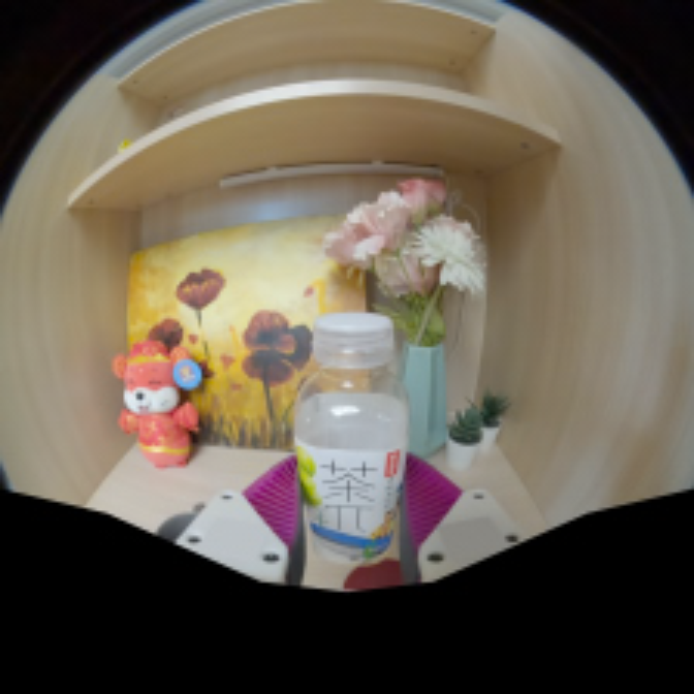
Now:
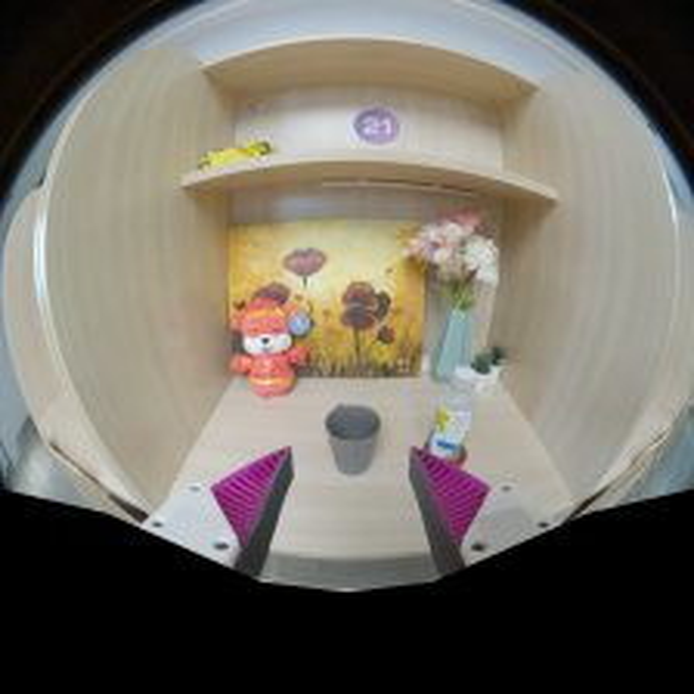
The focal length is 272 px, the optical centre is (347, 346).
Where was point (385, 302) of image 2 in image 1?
[305, 340]
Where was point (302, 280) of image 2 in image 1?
[196, 314]
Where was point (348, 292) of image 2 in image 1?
[252, 328]
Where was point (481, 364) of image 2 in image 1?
[467, 427]
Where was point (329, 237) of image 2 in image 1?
[229, 251]
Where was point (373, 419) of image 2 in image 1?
hidden
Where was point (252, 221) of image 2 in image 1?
[156, 243]
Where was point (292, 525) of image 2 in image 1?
out of view
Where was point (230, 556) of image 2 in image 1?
on the gripper
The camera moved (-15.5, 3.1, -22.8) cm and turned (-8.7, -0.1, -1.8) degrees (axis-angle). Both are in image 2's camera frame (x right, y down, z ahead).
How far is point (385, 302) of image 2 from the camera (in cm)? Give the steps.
In image 1: (305, 340)
Lens distortion: small
With the camera's turn undone = (305, 340) rotated by (8.7, 0.1, 1.8) degrees = (306, 297)
Shift in x = 306 - 385 = -79 px
Pixels from centre = 306 - 347 = -41 px
Depth = (focal length · move right - pixels from centre · move ahead) / shift = (272 · (-15.5) - (-41) · (-22.8)) / (-79) = (-4216 - 934.8) / (-79) = -5150.8 / (-79) = 65.2 cm
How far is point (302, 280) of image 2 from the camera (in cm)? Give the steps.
In image 1: (196, 314)
Lens distortion: too large to triangulate
Depth ≈ 64.2 cm
